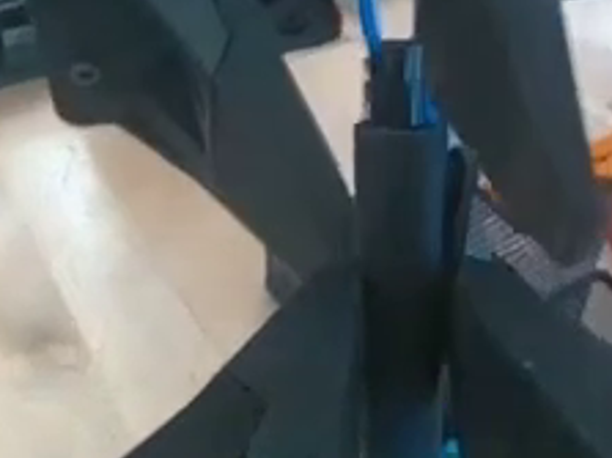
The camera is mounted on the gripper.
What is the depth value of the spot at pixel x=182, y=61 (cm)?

12.8 centimetres

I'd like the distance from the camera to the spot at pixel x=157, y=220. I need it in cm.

45.3 centimetres

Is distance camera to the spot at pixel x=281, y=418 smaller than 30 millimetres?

No

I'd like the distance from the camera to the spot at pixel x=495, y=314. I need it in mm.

86 millimetres

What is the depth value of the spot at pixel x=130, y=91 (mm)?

157 millimetres

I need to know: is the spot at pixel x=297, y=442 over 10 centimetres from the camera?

No

